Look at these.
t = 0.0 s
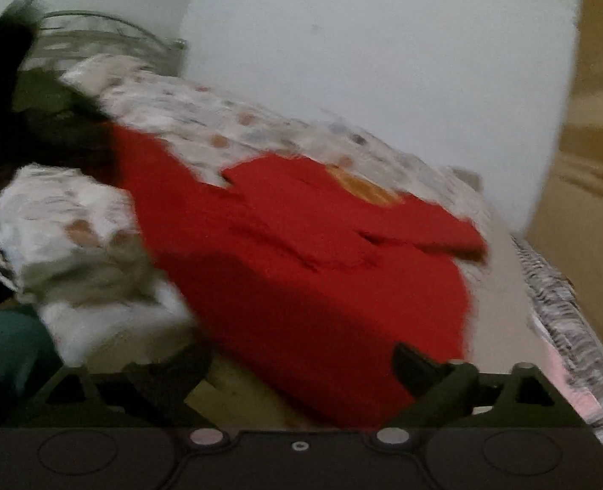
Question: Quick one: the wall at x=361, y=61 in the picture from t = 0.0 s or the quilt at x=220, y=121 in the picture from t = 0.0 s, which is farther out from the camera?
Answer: the wall

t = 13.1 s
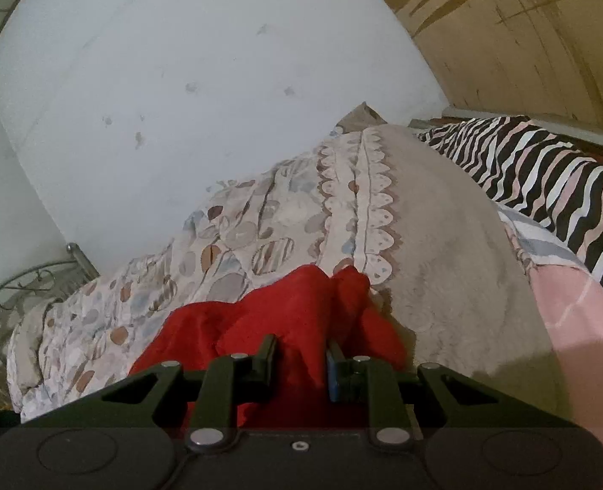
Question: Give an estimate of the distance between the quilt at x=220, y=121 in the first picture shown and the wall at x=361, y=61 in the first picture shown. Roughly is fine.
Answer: 1005 millimeters

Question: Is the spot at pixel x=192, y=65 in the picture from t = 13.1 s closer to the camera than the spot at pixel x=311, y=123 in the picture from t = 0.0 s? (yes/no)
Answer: no

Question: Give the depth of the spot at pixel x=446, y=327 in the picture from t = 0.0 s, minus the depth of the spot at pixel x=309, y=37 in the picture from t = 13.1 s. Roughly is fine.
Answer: -930 millimeters

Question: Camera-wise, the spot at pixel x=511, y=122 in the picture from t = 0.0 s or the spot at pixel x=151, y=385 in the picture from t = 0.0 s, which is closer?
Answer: the spot at pixel x=151, y=385 in the picture from t = 0.0 s

